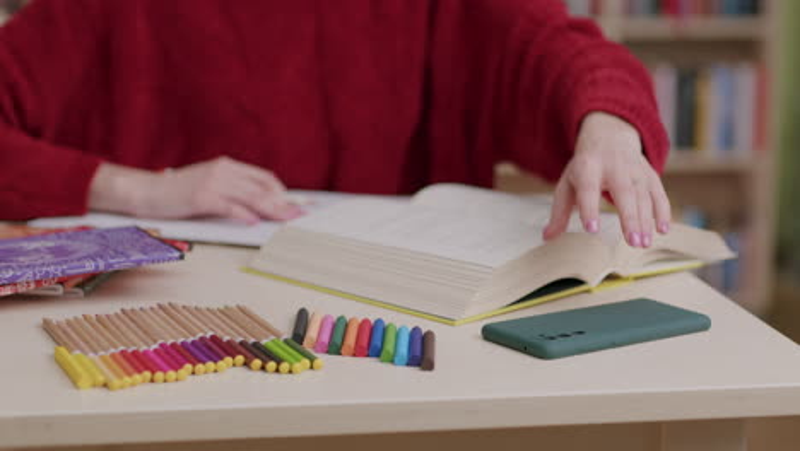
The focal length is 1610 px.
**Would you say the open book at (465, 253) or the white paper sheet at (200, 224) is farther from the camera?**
white paper sheet

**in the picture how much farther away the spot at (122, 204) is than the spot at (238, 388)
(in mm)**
478

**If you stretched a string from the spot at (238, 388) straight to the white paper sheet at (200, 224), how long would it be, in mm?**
452

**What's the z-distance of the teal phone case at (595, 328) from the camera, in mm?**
1040

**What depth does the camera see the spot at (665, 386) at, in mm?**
952

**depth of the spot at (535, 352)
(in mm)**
1007

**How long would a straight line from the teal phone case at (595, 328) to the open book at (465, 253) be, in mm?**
132

